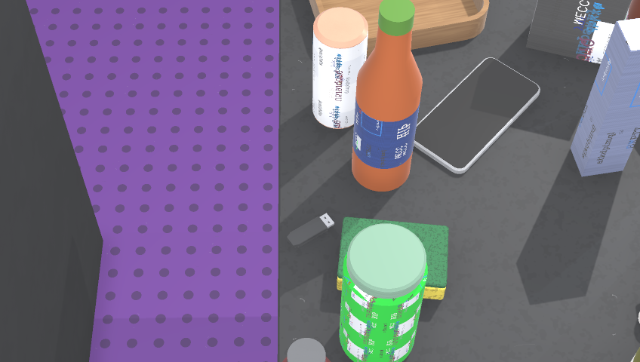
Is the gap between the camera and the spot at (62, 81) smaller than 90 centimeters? no
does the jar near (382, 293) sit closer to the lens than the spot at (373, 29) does yes
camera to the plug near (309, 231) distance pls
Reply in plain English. Around 99.2 centimeters.
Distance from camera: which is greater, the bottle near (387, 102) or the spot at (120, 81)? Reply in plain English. The spot at (120, 81) is farther.
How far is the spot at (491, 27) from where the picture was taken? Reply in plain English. I'd estimate 115.5 centimeters.
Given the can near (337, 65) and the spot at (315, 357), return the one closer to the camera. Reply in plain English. the spot at (315, 357)
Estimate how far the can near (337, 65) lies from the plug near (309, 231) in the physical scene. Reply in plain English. Around 16.3 centimeters, point to point.
